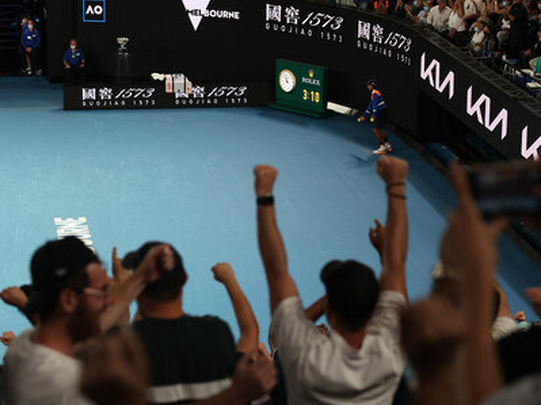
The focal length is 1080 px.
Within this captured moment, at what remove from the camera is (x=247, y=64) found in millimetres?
31295

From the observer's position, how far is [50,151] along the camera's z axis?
25.4 metres

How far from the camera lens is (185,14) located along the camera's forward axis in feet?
104

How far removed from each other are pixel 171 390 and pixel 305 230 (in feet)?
51.1

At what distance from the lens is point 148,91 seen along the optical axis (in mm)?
29888

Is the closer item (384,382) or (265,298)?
(384,382)

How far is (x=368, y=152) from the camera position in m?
25.6

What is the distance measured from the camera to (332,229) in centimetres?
2048

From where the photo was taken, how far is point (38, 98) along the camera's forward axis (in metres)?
30.9

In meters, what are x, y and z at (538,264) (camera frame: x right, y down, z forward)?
(4.52, 1.06, 18.69)

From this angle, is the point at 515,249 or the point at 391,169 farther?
the point at 515,249

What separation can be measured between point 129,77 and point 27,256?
14.6 m

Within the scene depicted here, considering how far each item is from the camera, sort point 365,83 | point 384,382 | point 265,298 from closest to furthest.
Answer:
point 384,382, point 265,298, point 365,83

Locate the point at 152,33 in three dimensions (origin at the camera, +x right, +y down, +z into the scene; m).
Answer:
(-3.52, -5.06, 32.15)

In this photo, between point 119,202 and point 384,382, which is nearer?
point 384,382

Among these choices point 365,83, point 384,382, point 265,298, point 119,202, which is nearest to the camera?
point 384,382

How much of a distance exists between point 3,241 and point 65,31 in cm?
1446

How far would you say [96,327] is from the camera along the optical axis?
4.61 metres

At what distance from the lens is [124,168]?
24.1 meters

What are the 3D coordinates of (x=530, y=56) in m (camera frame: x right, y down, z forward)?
(5.51, -3.11, 23.57)

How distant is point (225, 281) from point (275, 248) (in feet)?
4.89

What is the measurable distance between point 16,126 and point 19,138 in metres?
1.26

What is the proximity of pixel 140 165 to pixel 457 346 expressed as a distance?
22.1m
